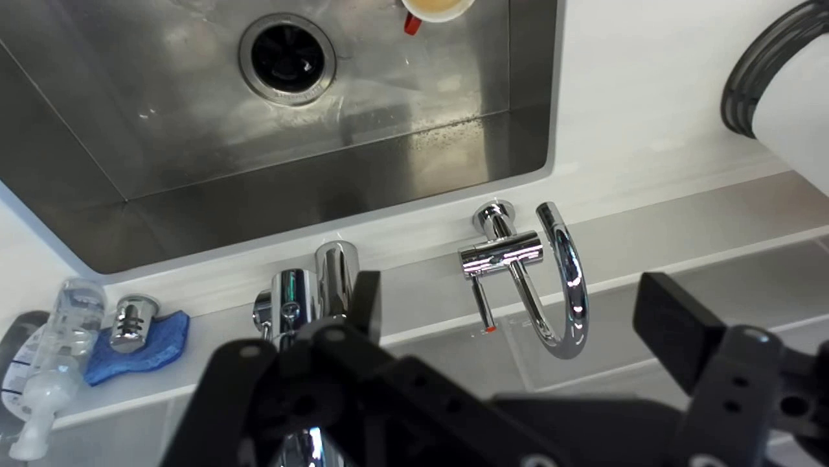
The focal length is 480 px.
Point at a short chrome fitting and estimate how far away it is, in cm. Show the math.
Position in the image: (133, 324)
Edge pixels: (121, 353), (141, 295)
Span in pixels = √((141 − 121)² + (353 − 295)²) = 61 px
Real span ≈ 6.9 cm
Depth = focal length × real span ÷ span in pixels = 480 × 6.9 ÷ 61 = 54.3 cm
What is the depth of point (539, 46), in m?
0.530
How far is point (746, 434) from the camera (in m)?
0.076
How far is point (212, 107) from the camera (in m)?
0.616
